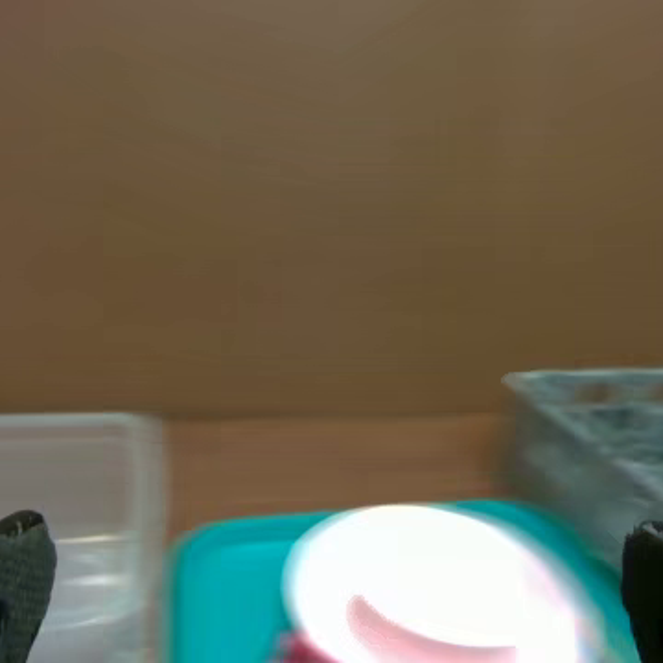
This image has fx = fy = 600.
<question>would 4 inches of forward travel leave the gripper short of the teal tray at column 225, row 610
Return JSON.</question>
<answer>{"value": true}</answer>
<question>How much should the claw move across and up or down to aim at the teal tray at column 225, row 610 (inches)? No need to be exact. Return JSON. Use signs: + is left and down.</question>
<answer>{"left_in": 3, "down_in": 10}</answer>
